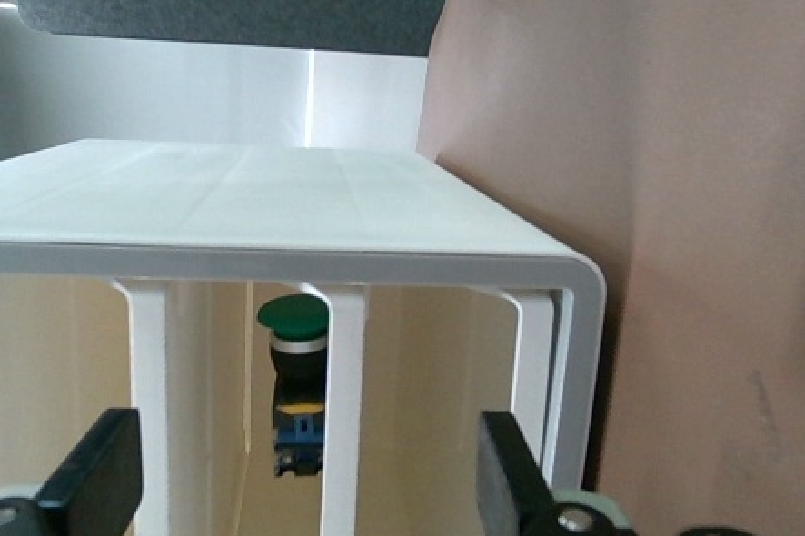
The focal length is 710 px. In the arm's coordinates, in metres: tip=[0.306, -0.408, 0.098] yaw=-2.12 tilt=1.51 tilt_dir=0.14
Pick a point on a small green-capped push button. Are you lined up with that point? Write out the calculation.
Small green-capped push button: pixel (293, 377)
Going straight down, the gripper lands at: (739, 469)
Offset right in the image ≈ -0.123 m
Offset up in the image ≈ 0.095 m
Image right, in the arm's axes = (cos(yaw), sin(yaw)) = (cos(-2.12), sin(-2.12)) = (-0.522, -0.853)
Image up, in the arm's axes = (-sin(yaw), cos(yaw)) = (0.853, -0.522)
Move = offset right * image right + offset up * image up = -0.123 * (-0.522, -0.853) + 0.095 * (0.853, -0.522) = (0.145, 0.055) m
Goal = tip + move = (0.306, -0.408) + (0.145, 0.055) = (0.451, -0.353) m
Length of the move = sqrt(0.145^2 + 0.055^2) = 0.155 m
Lined up (within 0.02 m)? 0.155 >= 0.02, so no
